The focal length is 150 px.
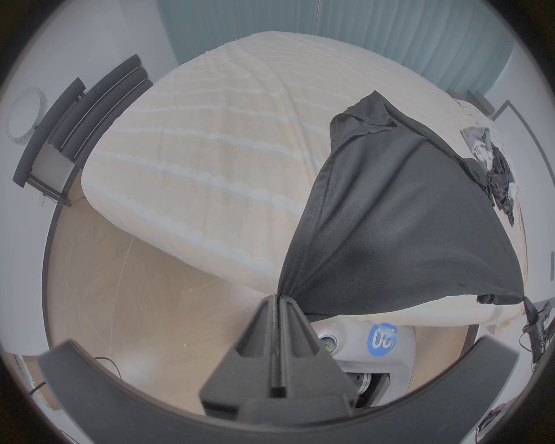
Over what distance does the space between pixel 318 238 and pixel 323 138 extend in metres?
0.154

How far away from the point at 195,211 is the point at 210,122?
166 mm

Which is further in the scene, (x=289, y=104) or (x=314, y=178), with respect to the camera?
(x=289, y=104)

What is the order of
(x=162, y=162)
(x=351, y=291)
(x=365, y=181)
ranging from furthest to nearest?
(x=162, y=162)
(x=365, y=181)
(x=351, y=291)

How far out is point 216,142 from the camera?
203mm

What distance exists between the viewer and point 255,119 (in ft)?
0.708

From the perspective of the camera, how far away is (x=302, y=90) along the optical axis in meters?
0.249

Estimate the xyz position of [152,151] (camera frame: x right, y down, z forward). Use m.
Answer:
(-0.219, -0.124, 0.203)

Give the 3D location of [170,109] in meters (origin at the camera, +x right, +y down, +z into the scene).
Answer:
(-0.232, -0.246, 0.238)

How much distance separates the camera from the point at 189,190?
0.594ft

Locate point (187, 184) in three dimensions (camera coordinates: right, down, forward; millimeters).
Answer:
(-122, -51, 184)

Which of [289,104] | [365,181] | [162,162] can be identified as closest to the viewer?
[365,181]

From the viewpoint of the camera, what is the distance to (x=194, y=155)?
0.197 metres

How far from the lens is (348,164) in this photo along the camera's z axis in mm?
173

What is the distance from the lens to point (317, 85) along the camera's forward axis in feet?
0.862

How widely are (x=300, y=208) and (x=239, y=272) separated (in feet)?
0.328

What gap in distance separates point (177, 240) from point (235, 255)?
0.266 ft

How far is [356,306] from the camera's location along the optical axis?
139 millimetres

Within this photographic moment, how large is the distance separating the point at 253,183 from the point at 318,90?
0.907 feet

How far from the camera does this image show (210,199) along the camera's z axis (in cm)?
17.7

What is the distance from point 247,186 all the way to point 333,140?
0.475 ft

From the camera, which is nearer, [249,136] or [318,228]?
[318,228]

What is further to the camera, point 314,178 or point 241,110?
point 241,110
